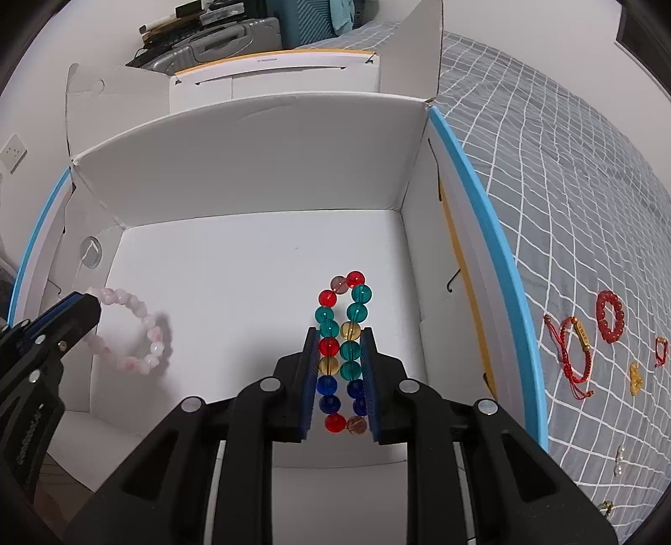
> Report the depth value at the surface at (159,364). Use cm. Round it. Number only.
17
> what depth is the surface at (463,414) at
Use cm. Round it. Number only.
7
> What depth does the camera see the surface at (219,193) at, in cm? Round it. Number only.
21
